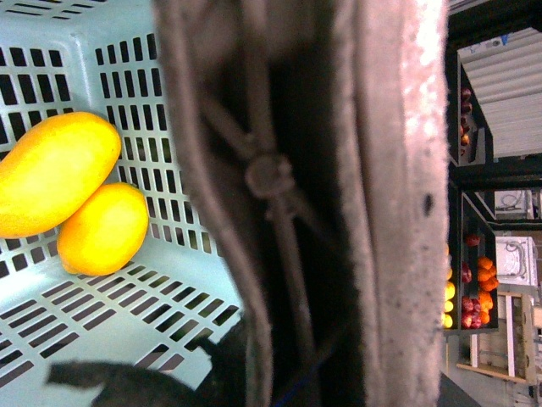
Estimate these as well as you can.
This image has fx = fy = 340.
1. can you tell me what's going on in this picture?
a gripper is close to the camera over a slotted basket holding some fruit, with shelves of more produce in the background.
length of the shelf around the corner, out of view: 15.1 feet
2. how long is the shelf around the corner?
it's 15.1 feet long.
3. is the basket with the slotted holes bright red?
no, it's a pale grey-white
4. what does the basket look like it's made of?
it looks like it's made of plastic.
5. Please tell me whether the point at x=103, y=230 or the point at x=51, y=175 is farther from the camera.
the point at x=103, y=230
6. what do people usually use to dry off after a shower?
a towel
